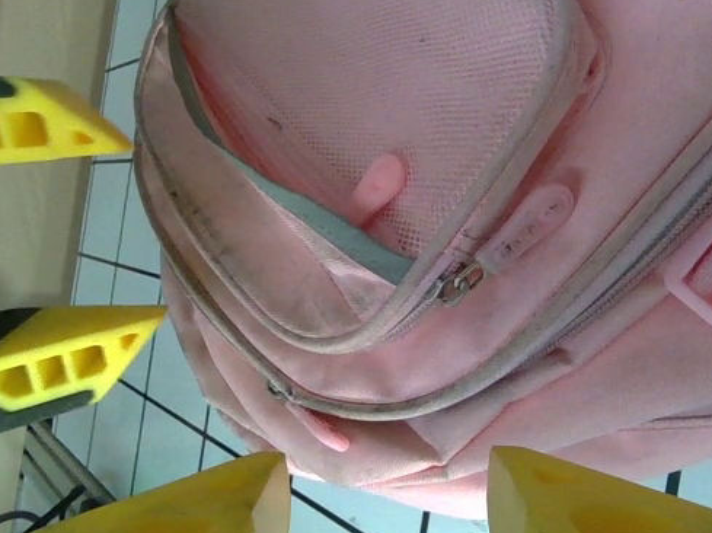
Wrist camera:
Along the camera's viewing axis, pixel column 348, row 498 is 0.301 meters out.
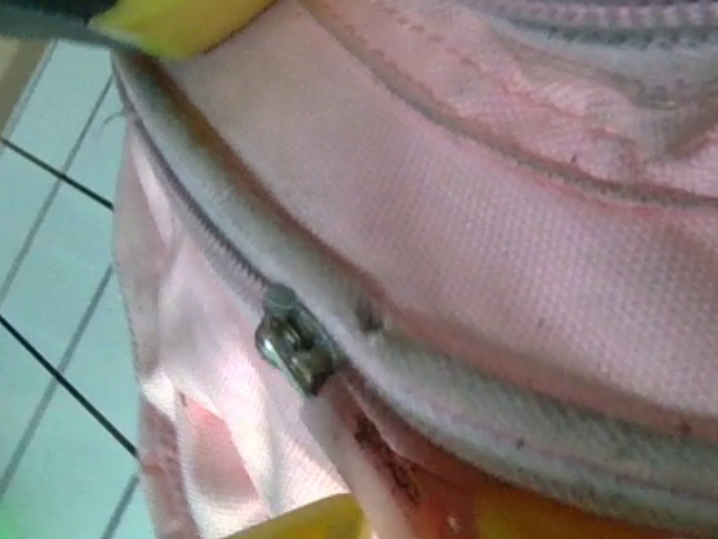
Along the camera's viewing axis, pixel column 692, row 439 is 0.063 meters out.
